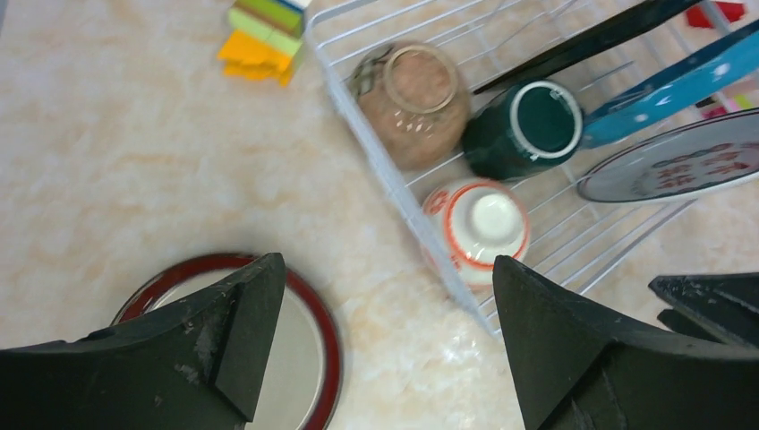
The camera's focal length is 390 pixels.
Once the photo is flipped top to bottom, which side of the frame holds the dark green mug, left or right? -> Right
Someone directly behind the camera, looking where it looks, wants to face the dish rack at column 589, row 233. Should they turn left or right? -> Right
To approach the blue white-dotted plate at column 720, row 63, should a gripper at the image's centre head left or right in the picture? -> Right
